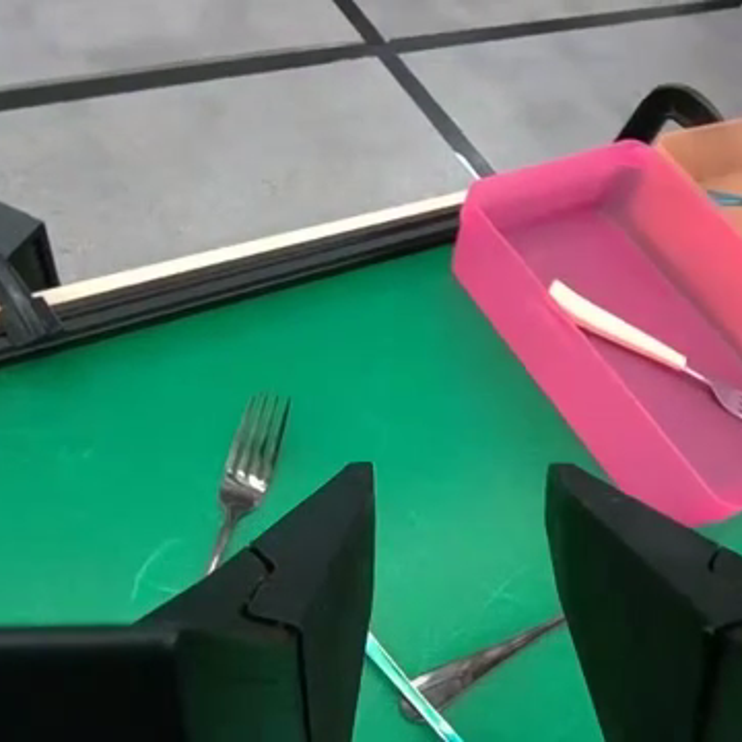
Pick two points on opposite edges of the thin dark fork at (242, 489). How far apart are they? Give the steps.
Actual size ≈ 8.7 cm
Endpoints: (224, 551), (270, 397)
Size in pixels = √((270 − 224)² + (551 − 397)²) = 161 px
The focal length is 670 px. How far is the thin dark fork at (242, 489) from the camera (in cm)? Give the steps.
Depth = focal length × actual size ÷ size in pixels = 670 × 8.7 ÷ 161 = 36.2 cm
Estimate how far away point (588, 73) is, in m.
2.319
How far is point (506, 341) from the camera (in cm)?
45.5
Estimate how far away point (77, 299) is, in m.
0.373
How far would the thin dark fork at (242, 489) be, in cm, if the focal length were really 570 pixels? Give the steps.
Depth = focal length × actual size ÷ size in pixels = 570 × 8.7 ÷ 161 = 30.8 cm
